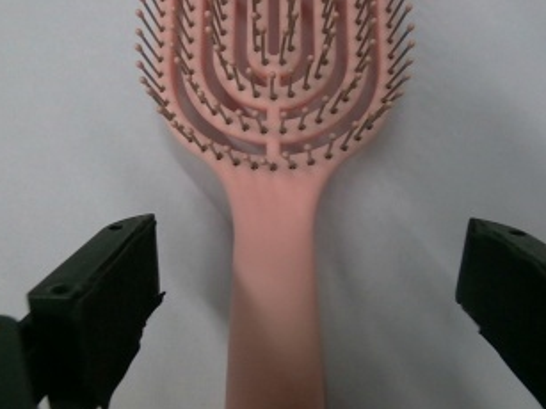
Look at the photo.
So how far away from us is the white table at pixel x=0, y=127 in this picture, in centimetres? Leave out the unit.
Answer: 12.2
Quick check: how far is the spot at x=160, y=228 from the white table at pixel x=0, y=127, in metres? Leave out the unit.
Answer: 0.061
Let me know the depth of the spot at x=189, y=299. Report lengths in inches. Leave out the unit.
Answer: 4.6
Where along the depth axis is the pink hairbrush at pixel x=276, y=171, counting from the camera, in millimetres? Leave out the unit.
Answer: 98
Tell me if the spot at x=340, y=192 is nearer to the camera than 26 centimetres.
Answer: yes
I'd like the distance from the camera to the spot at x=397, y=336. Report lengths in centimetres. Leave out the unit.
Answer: 11.6
